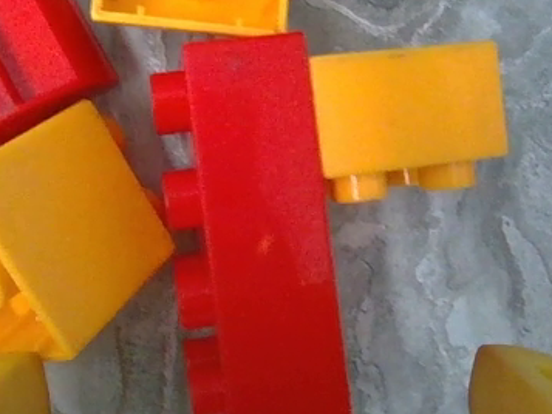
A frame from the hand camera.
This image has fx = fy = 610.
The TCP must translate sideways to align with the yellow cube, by 33 mm to the left.
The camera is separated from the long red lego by 91 mm.
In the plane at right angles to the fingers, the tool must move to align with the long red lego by 0 mm to the left and 20 mm up.
